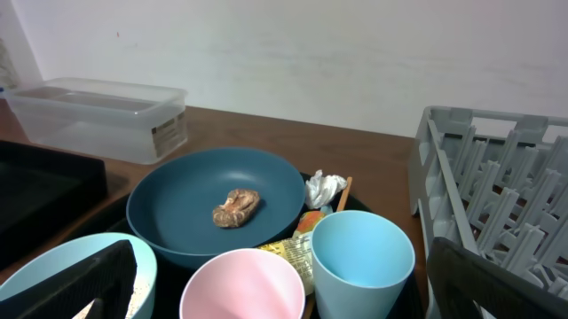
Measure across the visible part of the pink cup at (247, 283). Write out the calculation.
Real span ≈ 7.9 cm
Edges: (187, 283), (302, 283)
Span in pixels = 302 − 187 = 115 px
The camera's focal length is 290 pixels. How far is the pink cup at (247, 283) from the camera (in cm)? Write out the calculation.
Depth = focal length × real span ÷ span in pixels = 290 × 7.9 ÷ 115 = 19.9 cm
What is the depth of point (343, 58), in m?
0.56
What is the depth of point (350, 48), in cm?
54.6
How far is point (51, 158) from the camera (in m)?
0.45
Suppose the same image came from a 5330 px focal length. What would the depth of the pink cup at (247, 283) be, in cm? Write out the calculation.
Depth = focal length × real span ÷ span in pixels = 5330 × 7.9 ÷ 115 = 366.1 cm
